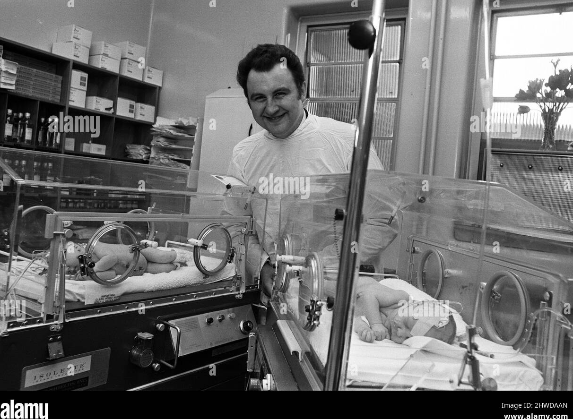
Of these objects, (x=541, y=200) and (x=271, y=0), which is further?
(x=271, y=0)

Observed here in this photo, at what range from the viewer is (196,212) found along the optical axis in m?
1.81

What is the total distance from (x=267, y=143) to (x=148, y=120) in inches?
111

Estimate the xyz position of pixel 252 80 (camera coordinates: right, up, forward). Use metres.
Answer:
(-0.15, 0.57, 1.98)

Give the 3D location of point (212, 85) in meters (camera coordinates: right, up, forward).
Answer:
(-0.71, 1.19, 4.37)

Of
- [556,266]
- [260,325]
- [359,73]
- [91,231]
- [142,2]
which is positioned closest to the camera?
[556,266]

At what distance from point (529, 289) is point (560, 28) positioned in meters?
2.74

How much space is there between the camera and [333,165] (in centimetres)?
216

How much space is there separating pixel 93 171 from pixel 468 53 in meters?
2.63

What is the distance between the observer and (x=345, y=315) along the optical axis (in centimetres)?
75

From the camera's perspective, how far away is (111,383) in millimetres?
1314

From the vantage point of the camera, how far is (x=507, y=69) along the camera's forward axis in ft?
10.6

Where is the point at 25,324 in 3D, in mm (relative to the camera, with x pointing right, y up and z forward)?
(-652, -287, 1135)

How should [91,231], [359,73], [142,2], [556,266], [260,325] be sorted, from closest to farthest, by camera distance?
[556,266] < [91,231] < [260,325] < [359,73] < [142,2]

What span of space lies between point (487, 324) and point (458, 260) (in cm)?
28

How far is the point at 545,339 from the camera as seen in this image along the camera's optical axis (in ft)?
3.45

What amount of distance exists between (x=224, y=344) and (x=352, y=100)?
2.66m

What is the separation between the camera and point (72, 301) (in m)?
1.26

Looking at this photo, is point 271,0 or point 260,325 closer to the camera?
point 260,325

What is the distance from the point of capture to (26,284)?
1.24 metres

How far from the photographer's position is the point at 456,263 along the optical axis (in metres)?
1.56

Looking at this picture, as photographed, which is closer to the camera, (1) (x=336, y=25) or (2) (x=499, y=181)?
(2) (x=499, y=181)

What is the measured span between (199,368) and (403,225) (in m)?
0.91
